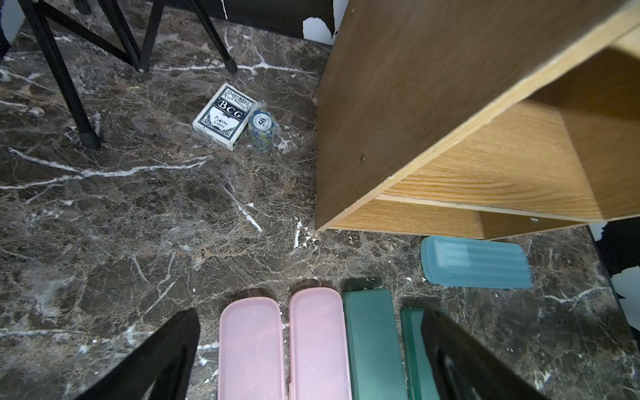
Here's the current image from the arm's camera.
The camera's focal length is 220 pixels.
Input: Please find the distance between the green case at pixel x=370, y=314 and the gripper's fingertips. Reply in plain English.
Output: The gap between the jaw tips and the green case at pixel x=370, y=314 is about 249 millimeters.
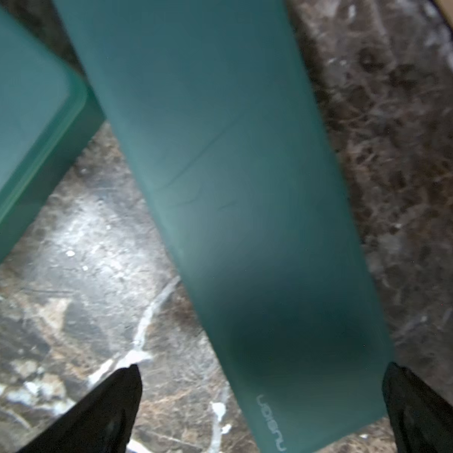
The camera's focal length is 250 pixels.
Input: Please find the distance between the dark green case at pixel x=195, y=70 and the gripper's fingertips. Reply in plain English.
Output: The gap between the jaw tips and the dark green case at pixel x=195, y=70 is about 106 millimeters.
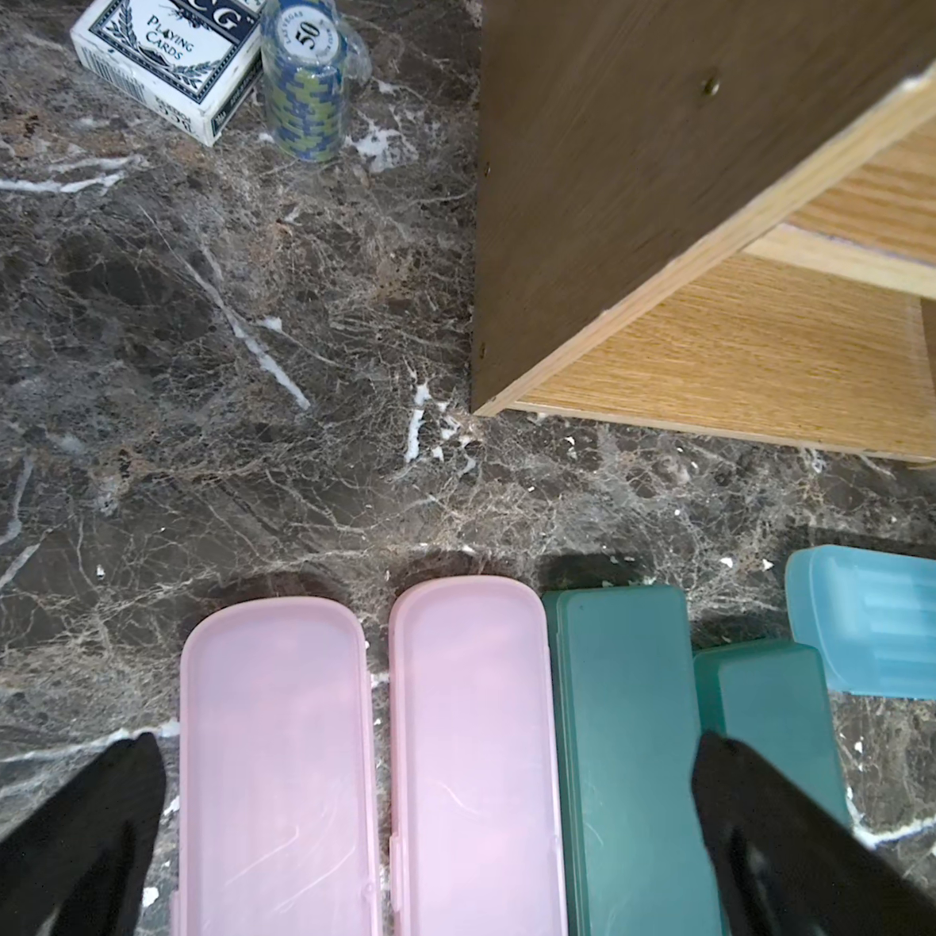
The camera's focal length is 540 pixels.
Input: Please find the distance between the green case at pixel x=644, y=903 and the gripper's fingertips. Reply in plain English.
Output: The gap between the jaw tips and the green case at pixel x=644, y=903 is about 211 millimeters.
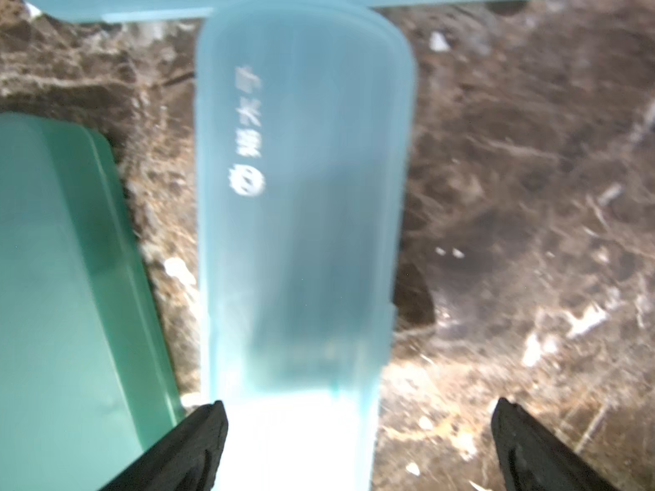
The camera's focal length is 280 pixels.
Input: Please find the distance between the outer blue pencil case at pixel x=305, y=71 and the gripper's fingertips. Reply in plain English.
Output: The gap between the jaw tips and the outer blue pencil case at pixel x=305, y=71 is about 119 millimeters.
